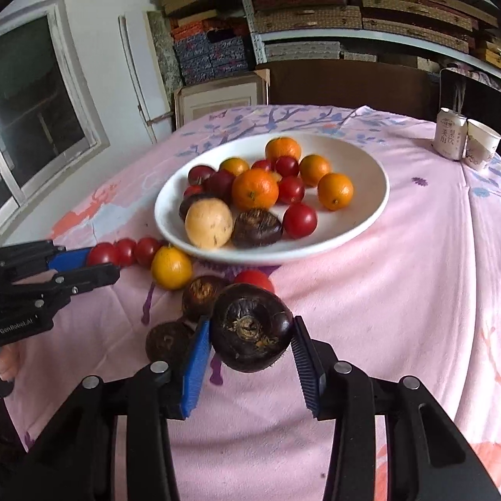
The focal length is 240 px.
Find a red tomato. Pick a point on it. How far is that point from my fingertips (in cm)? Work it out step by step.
Where the fingertips would meet: at (254, 328), depth: about 12.9 cm
Red tomato: at (300, 218), depth: about 19.0 cm
Forward = object depth - fingertip depth = 19.0 - 12.9 = 6.1 cm
Right of the fingertips: about 3.9 cm
Down from the fingertips: about -7.3 cm
Straight-line distance = sqrt(forward^2 + right^2 + down^2) = sqrt(6.1^2 + 3.9^2 + (-7.3)^2) = 10.3 cm
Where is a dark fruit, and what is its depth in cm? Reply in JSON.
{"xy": [251, 331], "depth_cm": 10.9}
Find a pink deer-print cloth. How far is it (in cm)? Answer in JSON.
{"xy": [446, 293], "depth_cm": 14.7}
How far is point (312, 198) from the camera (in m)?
0.245
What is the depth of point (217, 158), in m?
0.324
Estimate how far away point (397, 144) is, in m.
0.337
